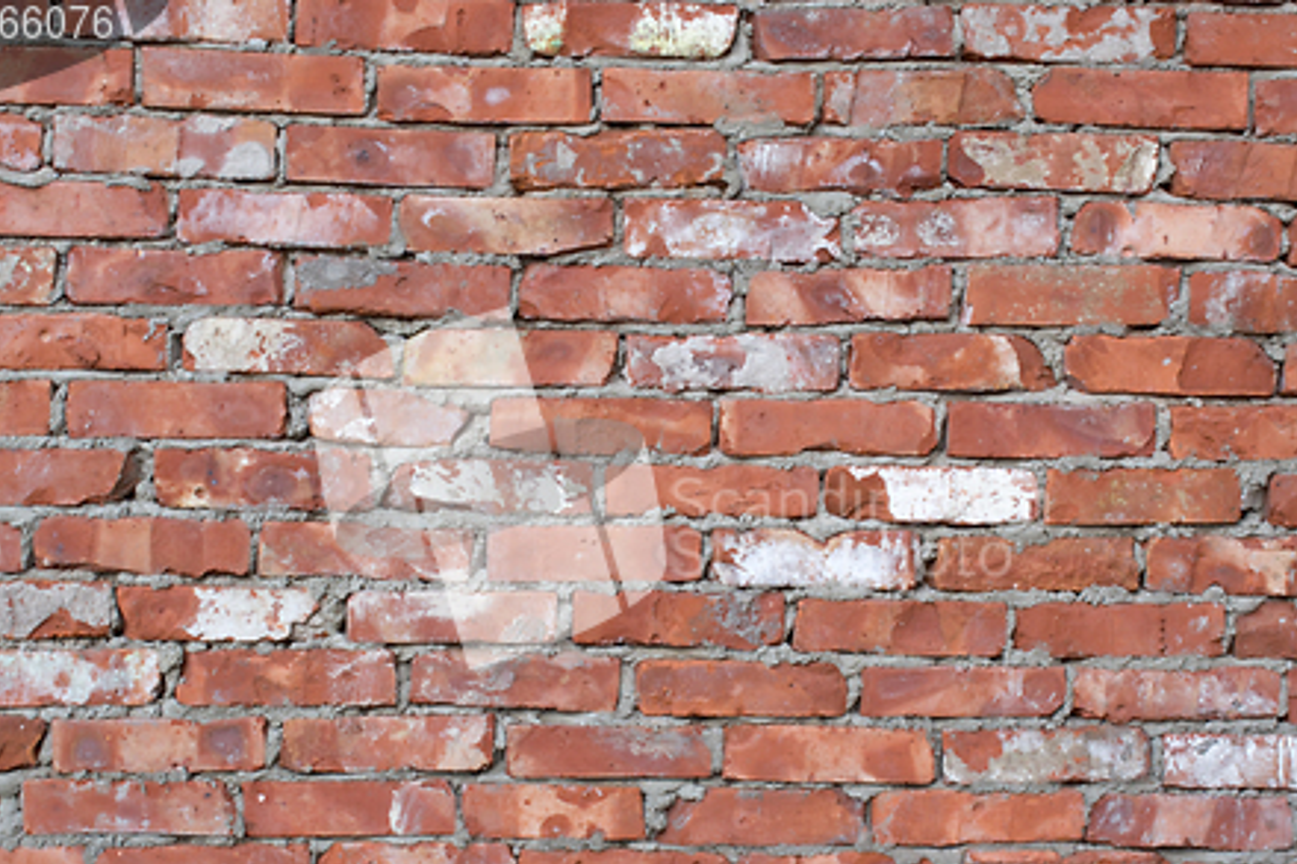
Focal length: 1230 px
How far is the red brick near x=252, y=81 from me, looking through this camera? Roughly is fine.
119 cm

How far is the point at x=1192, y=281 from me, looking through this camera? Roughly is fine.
121 cm

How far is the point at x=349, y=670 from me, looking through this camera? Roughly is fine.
119 cm

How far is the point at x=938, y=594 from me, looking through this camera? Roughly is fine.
121 cm

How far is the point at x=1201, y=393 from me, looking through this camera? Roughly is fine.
121 cm

